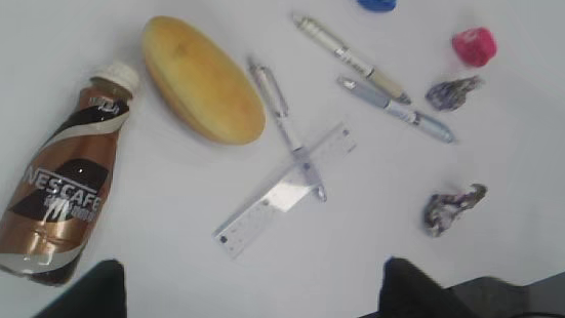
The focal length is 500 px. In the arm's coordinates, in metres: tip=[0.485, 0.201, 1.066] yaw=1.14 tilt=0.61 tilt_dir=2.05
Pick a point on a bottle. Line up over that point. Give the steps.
Bottle: pixel (49, 220)
Going straight down, the gripper lands at: (97, 239)
Error right in the image ≈ -0.037 m
Error up in the image ≈ 0.015 m
Image right, in the arm's axes = (cos(yaw), sin(yaw)) = (cos(1.14), sin(1.14)) = (0.418, 0.909)
Image up, in the arm's axes = (-sin(yaw), cos(yaw)) = (-0.909, 0.418)
Move = error right * image right + error up * image up = -0.037 * (0.418, 0.909) + 0.015 * (-0.909, 0.418) = (-0.029, -0.027) m
New position = tip + move = (0.485, 0.201) + (-0.029, -0.027) = (0.456, 0.174) m
Length of the move = sqrt((-0.029)^2 + (-0.027)^2) = 0.040 m
Lined up already (within 0.02 m)? 0.040 >= 0.02, so no
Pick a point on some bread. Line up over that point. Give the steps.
Bread: pixel (199, 81)
Going straight down, the gripper lands at: (97, 239)
Error right in the image ≈ 0.059 m
Error up in the image ≈ 0.115 m
Image right, in the arm's axes = (cos(yaw), sin(yaw)) = (cos(1.14), sin(1.14)) = (0.418, 0.909)
Image up, in the arm's axes = (-sin(yaw), cos(yaw)) = (-0.909, 0.418)
Move = error right * image right + error up * image up = 0.059 * (0.418, 0.909) + 0.115 * (-0.909, 0.418) = (-0.080, 0.102) m
New position = tip + move = (0.485, 0.201) + (-0.080, 0.102) = (0.405, 0.303) m
Length of the move = sqrt((-0.080)^2 + 0.102^2) = 0.130 m
Lined up already (within 0.02 m)? 0.130 >= 0.02, so no
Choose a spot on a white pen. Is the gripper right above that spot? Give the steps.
White pen: pixel (316, 30)
Going straight down, the gripper lands at: (97, 239)
Error right in the image ≈ 0.186 m
Error up in the image ≈ 0.190 m
Image right, in the arm's axes = (cos(yaw), sin(yaw)) = (cos(1.14), sin(1.14)) = (0.418, 0.909)
Image up, in the arm's axes = (-sin(yaw), cos(yaw)) = (-0.909, 0.418)
Move = error right * image right + error up * image up = 0.186 * (0.418, 0.909) + 0.190 * (-0.909, 0.418) = (-0.095, 0.248) m
New position = tip + move = (0.485, 0.201) + (-0.095, 0.248) = (0.390, 0.449) m
Length of the move = sqrt((-0.095)^2 + 0.248^2) = 0.266 m
Lined up (within 0.02 m)? 0.266 >= 0.02, so no
